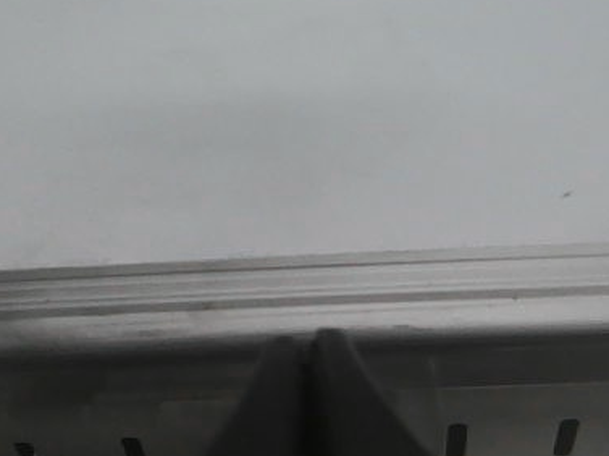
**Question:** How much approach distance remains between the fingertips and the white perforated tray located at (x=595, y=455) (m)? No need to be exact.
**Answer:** 0.11

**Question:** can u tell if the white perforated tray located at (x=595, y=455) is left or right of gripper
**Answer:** right

